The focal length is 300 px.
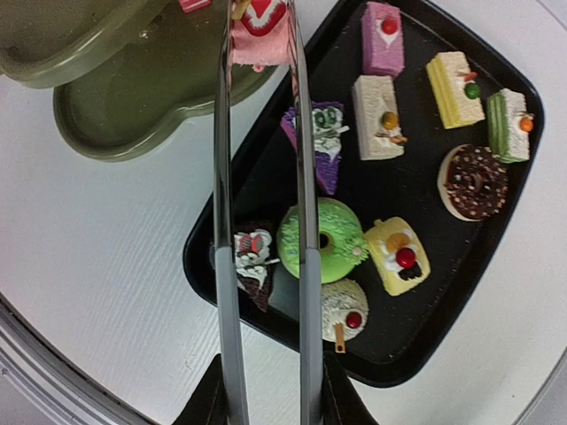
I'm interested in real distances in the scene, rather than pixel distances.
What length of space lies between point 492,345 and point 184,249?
0.333m

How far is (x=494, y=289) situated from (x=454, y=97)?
0.642ft

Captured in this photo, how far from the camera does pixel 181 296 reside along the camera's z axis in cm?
26.3

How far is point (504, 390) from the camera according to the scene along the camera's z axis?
0.847ft

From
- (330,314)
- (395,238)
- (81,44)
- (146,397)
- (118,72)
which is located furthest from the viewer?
(146,397)

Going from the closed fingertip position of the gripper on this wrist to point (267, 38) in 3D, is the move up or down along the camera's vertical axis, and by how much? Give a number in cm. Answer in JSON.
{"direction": "up", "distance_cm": 12.7}

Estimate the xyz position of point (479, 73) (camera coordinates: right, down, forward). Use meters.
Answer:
(0.209, -0.145, 0.244)

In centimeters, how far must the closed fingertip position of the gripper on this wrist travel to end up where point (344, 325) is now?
15.0

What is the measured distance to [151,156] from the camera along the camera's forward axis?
25.8cm

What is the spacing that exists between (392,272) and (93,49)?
9.04 inches

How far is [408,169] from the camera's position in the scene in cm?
25.2

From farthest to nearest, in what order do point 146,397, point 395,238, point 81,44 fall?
point 146,397 → point 395,238 → point 81,44

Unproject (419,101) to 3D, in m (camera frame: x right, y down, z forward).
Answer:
(0.132, -0.103, 0.249)

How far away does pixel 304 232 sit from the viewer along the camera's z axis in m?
0.084

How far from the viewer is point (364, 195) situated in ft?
0.833

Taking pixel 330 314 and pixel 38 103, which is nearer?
pixel 330 314

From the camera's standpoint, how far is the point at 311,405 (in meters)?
0.071

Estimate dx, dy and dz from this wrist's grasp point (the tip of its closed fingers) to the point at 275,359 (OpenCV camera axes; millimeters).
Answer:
(-1, 86, 170)

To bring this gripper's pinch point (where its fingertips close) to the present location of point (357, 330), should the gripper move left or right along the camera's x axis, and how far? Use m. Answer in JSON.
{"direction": "right", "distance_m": 0.067}

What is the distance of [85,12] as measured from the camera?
0.386 feet

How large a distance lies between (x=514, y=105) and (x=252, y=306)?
0.302 m

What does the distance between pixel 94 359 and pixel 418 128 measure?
0.410m

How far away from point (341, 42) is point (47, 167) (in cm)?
32.6

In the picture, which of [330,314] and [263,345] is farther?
[263,345]

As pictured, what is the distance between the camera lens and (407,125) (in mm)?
250

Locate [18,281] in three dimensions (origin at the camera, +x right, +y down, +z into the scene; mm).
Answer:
(-314, 82, 270)

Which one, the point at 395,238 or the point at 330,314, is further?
the point at 330,314
